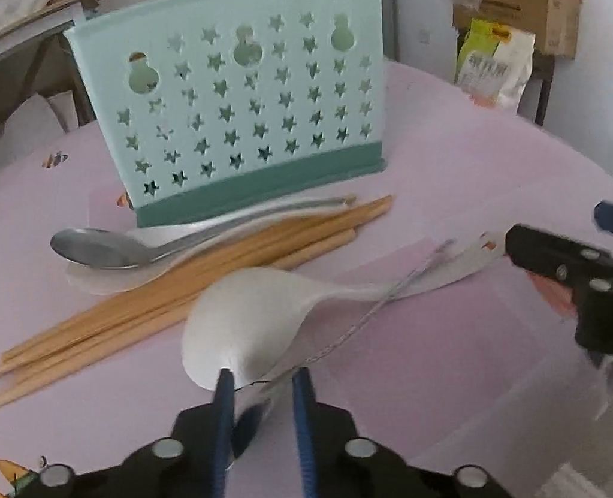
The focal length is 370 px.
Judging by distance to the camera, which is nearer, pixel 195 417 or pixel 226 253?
pixel 195 417

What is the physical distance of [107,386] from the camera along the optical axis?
146 mm

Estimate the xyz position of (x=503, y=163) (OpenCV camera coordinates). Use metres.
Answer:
(0.170, -0.077, 0.280)

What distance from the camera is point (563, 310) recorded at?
16.2 centimetres

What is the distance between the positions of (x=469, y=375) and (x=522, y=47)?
126.7 cm

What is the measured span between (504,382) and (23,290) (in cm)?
29.4

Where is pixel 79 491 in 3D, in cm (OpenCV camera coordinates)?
(-4.7, 5.1, 5.5)

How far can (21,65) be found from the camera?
127.6 cm

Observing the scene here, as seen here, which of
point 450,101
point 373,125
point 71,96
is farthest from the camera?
point 71,96

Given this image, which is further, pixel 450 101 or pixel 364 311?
pixel 450 101

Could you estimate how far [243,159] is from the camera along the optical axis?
0.224m

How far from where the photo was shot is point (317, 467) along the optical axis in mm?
71

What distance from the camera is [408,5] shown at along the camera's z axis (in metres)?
1.695

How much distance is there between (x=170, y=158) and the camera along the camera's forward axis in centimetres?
20.6

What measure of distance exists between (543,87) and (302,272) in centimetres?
158.0

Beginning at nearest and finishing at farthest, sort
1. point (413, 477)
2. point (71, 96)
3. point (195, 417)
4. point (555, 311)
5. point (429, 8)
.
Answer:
point (413, 477)
point (195, 417)
point (555, 311)
point (71, 96)
point (429, 8)

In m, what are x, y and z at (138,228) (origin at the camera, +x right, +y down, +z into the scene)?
(-0.111, -0.016, 0.228)

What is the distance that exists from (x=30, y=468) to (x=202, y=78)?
0.719 feet

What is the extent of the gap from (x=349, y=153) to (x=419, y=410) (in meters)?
0.178

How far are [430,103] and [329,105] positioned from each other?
21.7cm

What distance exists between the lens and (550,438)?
4.56 inches

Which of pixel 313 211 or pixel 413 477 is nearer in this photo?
pixel 413 477

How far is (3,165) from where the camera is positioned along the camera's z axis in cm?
102.3
